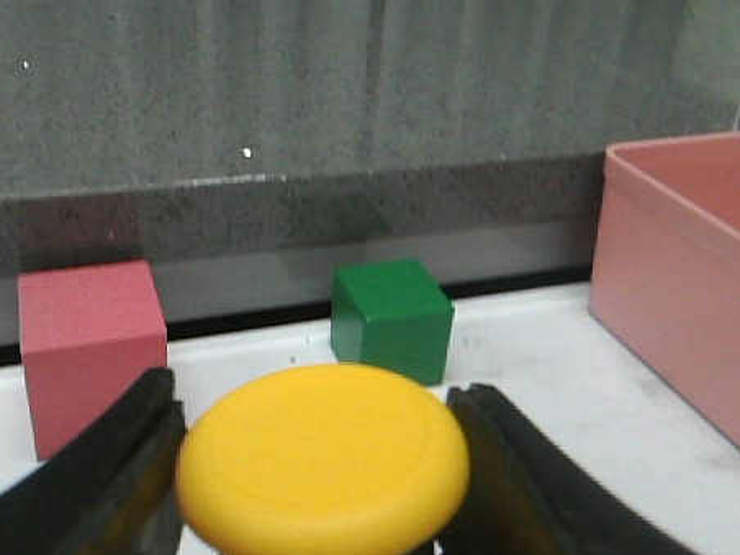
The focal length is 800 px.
pixel (99, 374) depth: 34.1cm.
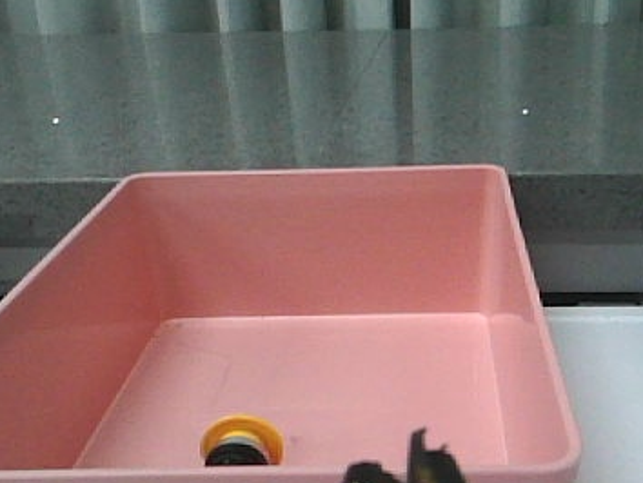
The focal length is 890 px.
pixel (198, 197) depth: 57.7cm.
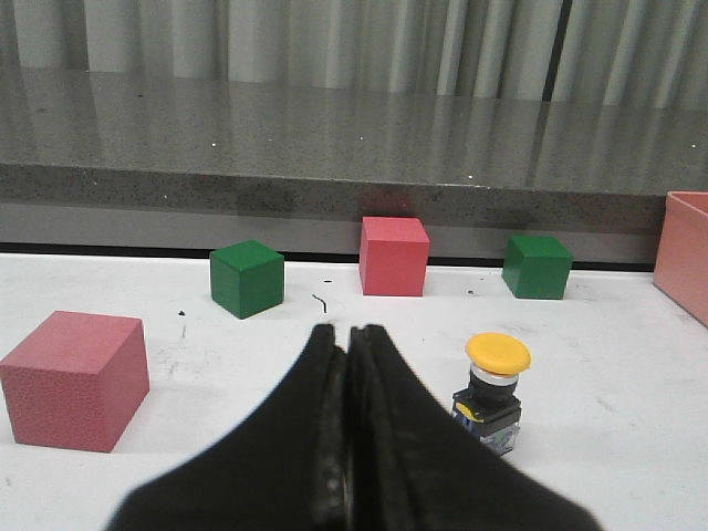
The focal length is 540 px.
pixel (662, 323) depth: 52.1cm.
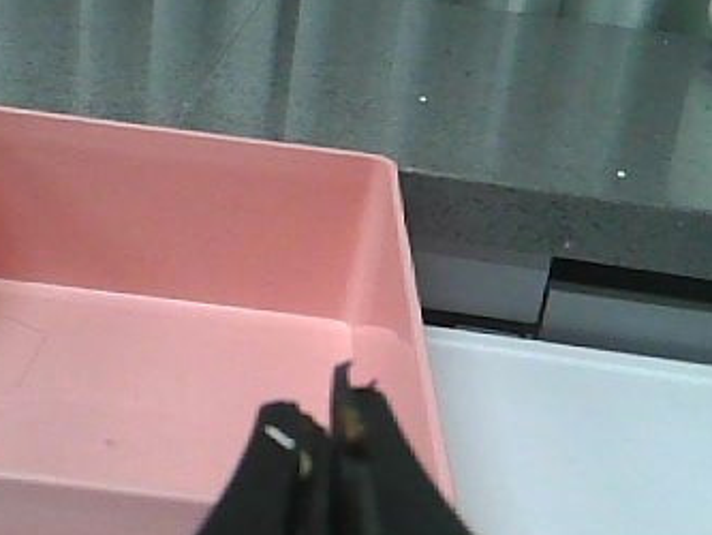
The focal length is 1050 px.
pixel (69, 362) depth: 52.4cm.
